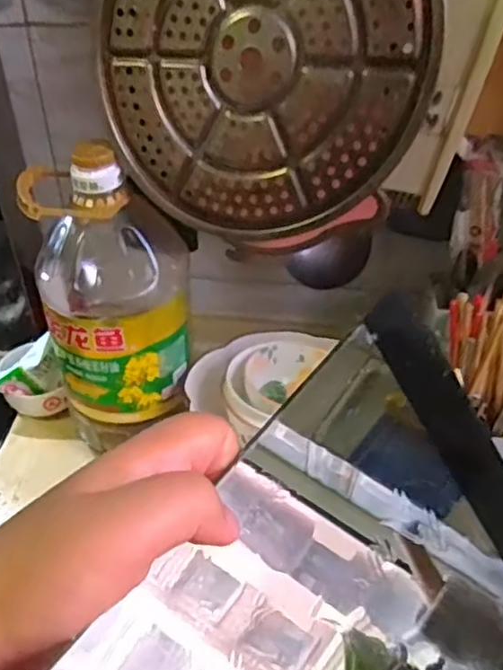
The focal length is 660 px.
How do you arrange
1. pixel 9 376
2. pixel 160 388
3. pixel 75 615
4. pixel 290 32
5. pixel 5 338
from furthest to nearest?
pixel 5 338 > pixel 9 376 > pixel 160 388 > pixel 290 32 > pixel 75 615

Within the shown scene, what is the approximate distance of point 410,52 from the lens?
20.78 inches

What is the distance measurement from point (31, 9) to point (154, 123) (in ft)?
0.82

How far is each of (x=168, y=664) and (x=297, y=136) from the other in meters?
0.59

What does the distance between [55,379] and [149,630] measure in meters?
0.33

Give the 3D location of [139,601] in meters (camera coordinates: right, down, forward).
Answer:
(-0.137, 0.327, 0.765)

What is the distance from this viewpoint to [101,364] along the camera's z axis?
670mm

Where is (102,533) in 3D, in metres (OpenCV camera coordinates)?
(-0.047, 0.063, 0.198)

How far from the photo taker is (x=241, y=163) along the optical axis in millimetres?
578

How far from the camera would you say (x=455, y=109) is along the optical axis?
59.5 cm

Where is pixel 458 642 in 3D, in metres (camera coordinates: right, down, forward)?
(0.263, 0.395, 0.842)

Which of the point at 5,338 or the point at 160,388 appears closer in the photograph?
the point at 160,388

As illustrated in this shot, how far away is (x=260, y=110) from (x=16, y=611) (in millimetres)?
460

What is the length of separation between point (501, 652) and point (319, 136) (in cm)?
63.5

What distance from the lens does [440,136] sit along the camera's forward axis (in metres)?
0.61

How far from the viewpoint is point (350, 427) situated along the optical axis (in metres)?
0.91

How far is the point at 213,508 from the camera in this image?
0.21 meters

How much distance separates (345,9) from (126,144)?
7.91 inches

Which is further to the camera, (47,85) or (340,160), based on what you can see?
(47,85)

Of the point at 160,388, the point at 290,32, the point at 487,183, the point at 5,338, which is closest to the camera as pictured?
the point at 290,32

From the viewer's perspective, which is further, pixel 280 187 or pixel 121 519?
pixel 280 187

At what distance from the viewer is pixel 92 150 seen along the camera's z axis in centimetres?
61.1

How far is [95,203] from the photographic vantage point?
607 mm
